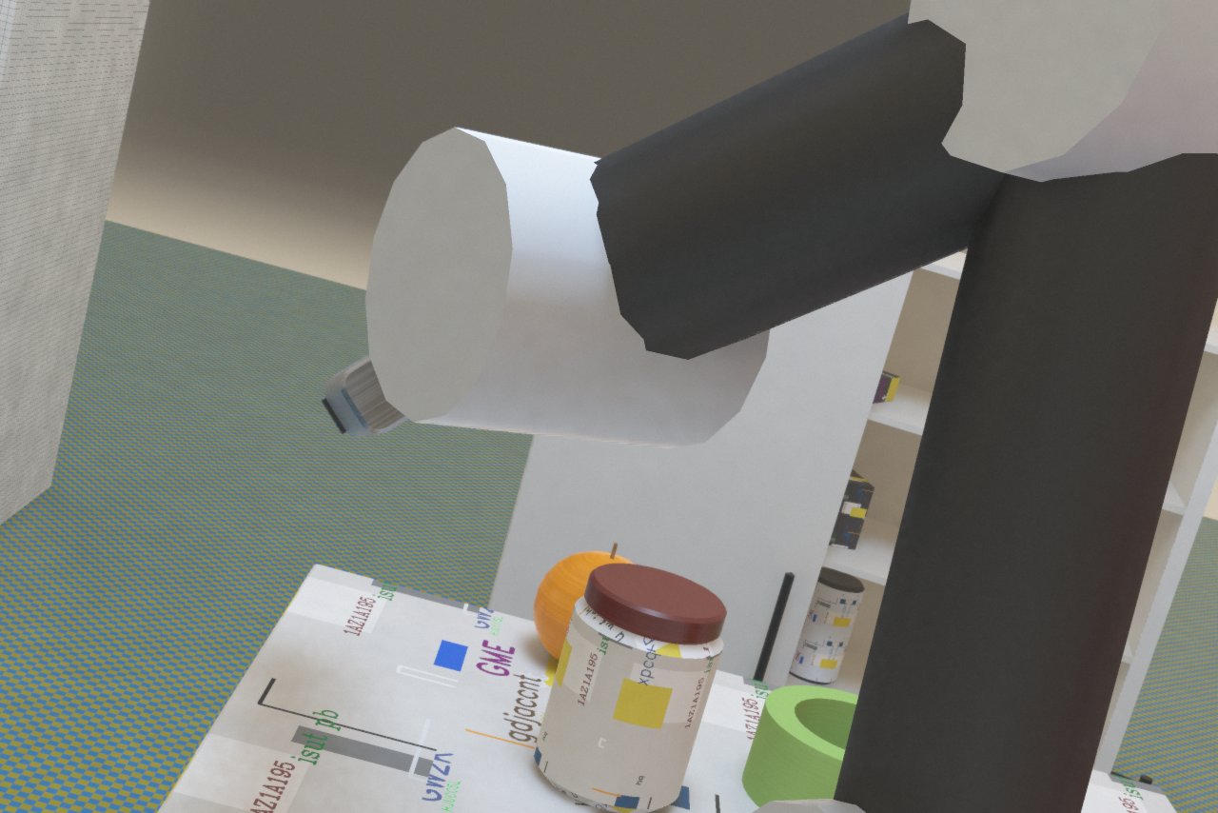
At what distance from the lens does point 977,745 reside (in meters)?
0.484

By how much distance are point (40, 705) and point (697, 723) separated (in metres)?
1.508

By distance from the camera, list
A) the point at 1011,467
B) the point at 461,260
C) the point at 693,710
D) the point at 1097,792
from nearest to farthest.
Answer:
1. the point at 1011,467
2. the point at 461,260
3. the point at 693,710
4. the point at 1097,792

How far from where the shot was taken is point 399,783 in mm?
871

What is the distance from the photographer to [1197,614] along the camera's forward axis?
4.227 m

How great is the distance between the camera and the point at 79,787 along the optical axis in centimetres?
202.8

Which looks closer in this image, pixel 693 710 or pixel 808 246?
pixel 808 246

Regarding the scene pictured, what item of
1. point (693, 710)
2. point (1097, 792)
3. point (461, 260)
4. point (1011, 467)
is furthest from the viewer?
point (1097, 792)

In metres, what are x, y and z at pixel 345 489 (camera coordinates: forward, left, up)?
(3.386, 0.512, -0.162)

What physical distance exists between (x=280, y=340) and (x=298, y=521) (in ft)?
4.535

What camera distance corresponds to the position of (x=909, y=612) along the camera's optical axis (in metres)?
0.498

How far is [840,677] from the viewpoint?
2046 mm

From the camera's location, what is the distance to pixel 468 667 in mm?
1040

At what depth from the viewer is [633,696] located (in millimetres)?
884

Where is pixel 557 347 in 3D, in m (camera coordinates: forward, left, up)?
(0.524, 0.016, 0.018)

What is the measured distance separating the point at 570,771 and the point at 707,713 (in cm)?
18.9

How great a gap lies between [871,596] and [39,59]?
131.1 cm

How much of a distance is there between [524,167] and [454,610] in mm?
636

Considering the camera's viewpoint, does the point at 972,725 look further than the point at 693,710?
No

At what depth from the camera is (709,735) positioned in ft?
3.405

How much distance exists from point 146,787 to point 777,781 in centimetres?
131.6

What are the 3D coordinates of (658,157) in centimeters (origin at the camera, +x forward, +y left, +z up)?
(52.8, -1.5, 7.5)
